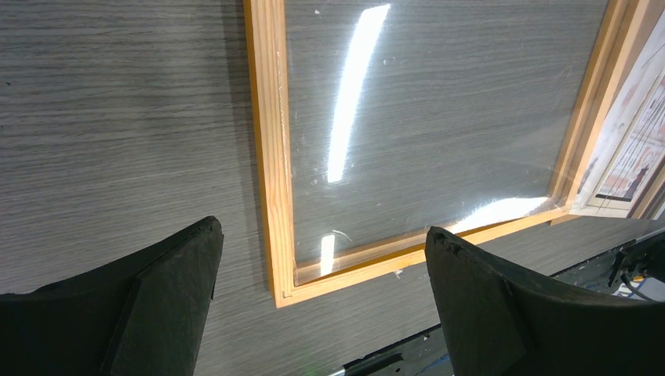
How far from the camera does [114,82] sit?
0.546 feet

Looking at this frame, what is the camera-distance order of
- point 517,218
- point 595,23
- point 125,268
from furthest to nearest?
point 517,218, point 595,23, point 125,268

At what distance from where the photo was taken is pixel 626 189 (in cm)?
44.9

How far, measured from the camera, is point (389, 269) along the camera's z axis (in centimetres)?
28.8

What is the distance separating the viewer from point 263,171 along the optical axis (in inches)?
8.08

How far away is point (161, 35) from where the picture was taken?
16.7 cm

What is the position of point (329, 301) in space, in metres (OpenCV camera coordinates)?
(-0.002, 0.099, 0.296)

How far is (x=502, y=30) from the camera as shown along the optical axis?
0.26 meters

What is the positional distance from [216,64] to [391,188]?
15.9 cm

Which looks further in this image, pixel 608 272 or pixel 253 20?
pixel 608 272

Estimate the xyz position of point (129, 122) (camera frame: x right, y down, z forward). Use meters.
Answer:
(-0.107, -0.035, 0.176)

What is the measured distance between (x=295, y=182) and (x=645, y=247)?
0.64 meters

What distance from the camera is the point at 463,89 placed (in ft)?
0.87

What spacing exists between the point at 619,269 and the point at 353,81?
590mm

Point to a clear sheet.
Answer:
[408, 141]

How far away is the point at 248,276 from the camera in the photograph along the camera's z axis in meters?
0.25

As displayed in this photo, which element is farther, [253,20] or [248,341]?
[248,341]

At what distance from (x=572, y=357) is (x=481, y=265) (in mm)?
36
